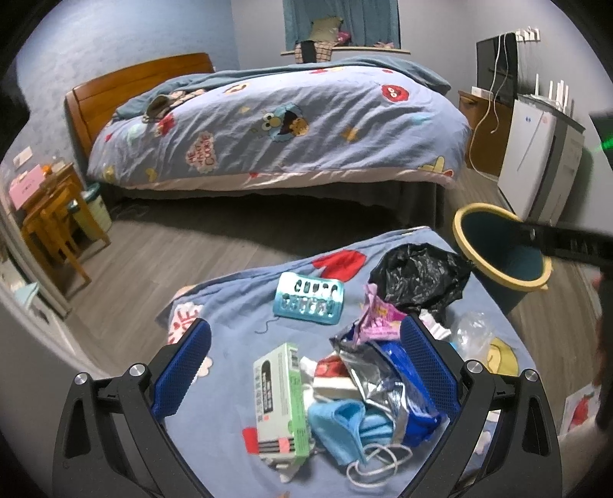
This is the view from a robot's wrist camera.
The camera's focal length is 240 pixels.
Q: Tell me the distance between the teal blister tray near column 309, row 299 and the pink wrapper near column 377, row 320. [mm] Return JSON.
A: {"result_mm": 132}
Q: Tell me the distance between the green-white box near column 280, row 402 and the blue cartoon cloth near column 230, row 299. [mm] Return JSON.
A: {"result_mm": 190}
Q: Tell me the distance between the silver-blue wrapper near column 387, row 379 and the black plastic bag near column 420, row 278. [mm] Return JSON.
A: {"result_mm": 159}
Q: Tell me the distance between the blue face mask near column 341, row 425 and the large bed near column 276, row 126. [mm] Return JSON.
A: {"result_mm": 697}
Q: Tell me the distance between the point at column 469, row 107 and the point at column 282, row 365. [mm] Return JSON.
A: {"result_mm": 1739}
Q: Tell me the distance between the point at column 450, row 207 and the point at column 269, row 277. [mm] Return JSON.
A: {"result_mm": 910}
